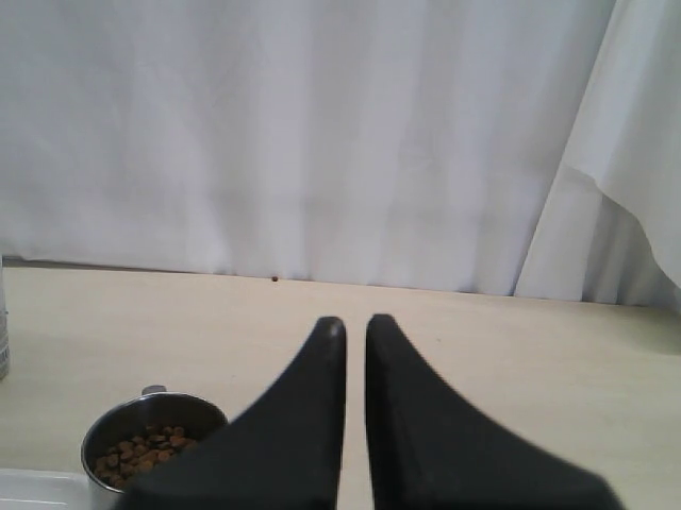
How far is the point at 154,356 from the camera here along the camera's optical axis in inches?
20.63

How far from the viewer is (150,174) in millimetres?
661

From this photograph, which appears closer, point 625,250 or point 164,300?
point 164,300

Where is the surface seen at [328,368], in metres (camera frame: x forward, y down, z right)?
(0.090, 0.022, -0.002)

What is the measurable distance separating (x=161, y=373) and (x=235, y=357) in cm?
7.5

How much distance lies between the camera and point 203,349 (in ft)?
1.796

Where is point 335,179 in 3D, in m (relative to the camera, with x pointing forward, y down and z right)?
(0.680, -0.077, -0.005)

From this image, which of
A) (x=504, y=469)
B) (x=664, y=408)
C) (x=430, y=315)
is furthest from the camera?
(x=430, y=315)

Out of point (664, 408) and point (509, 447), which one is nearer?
point (509, 447)

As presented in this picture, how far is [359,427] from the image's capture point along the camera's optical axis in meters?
0.470

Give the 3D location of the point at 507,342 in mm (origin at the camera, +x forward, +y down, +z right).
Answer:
(648, 129, 206)

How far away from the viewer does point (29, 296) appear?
59.8 cm

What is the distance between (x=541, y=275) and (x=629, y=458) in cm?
31.6

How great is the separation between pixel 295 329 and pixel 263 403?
53.6 centimetres

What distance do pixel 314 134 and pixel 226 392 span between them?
0.329m

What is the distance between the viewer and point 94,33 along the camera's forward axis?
23.37 inches

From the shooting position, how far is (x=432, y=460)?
6.0cm

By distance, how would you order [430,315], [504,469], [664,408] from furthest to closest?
[430,315] > [664,408] > [504,469]

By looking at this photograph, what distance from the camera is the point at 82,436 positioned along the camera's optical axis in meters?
0.416

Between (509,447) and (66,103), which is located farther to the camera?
(66,103)

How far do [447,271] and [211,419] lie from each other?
1.574 ft

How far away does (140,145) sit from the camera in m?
0.646

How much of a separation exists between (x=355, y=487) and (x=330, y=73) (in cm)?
44.7
